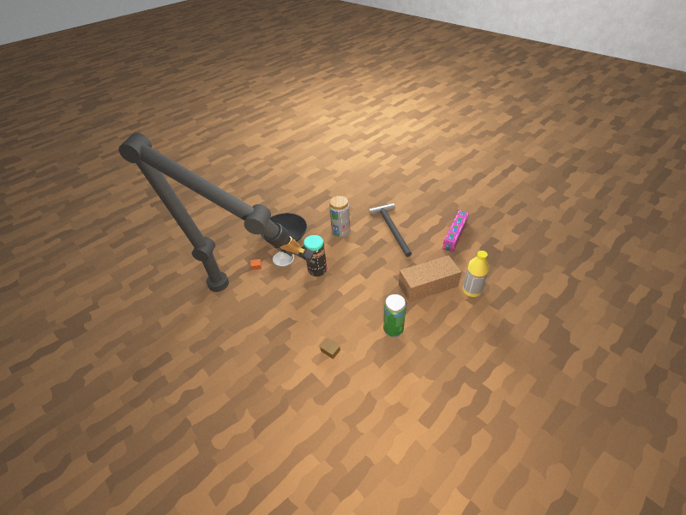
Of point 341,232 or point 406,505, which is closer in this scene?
point 406,505

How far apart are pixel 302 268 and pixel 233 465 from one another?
68.4cm

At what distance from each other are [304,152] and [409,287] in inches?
42.37

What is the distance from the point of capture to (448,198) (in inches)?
66.56

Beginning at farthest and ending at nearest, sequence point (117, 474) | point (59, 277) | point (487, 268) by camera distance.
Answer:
point (59, 277), point (487, 268), point (117, 474)

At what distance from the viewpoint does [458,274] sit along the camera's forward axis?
129.5 cm

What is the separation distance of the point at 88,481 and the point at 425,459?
2.771ft

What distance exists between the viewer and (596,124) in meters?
2.064

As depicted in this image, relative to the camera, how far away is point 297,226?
1.591m

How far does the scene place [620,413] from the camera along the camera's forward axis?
1022 mm

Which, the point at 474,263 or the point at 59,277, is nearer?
the point at 474,263

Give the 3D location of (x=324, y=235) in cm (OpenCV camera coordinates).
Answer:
(-7.4, -8.8, 156.5)

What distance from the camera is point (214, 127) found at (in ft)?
7.443

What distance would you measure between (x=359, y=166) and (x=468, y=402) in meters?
1.223

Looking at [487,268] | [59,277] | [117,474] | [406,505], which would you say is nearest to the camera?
[406,505]

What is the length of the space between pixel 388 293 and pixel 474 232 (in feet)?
1.528

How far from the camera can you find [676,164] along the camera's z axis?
5.839 feet

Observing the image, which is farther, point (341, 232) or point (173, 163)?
point (341, 232)

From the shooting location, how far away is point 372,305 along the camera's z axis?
4.298ft

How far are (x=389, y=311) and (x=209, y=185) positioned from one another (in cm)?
60.7

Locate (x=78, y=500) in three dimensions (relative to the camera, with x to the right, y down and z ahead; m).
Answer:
(-0.643, 0.591, 0.944)

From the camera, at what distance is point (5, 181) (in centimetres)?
197.4

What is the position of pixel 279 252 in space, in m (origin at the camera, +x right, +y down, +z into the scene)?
(-0.242, -0.018, 1.474)
